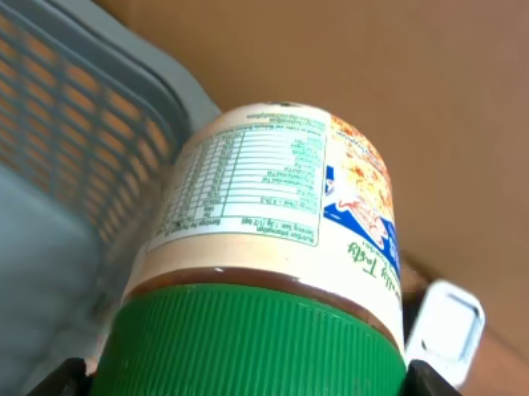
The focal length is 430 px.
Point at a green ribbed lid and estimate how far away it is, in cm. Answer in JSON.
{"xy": [249, 380], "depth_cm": 7.0}
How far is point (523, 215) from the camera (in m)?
0.509
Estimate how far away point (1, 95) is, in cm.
36.8
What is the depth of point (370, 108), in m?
0.513
